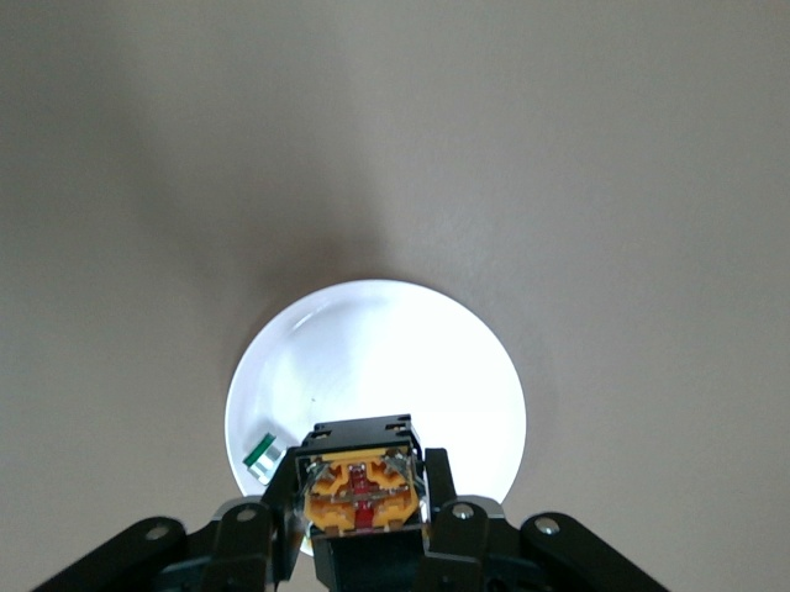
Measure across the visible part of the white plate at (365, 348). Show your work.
True span: about 17.8 cm
Edge pixels: (230, 384), (522, 393)
Span in the image = sqrt((522 - 230)^2 + (393 - 384)^2) = 292 px
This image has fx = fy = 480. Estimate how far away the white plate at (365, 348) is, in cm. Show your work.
Distance from the camera = focal length * true span / span in the image = 480 * 17.8 / 292 = 29.3 cm
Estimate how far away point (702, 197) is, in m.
0.299
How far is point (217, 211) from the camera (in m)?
0.292
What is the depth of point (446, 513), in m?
0.115
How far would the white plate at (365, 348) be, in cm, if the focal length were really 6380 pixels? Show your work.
Distance from the camera = focal length * true span / span in the image = 6380 * 17.8 / 292 = 388.9 cm
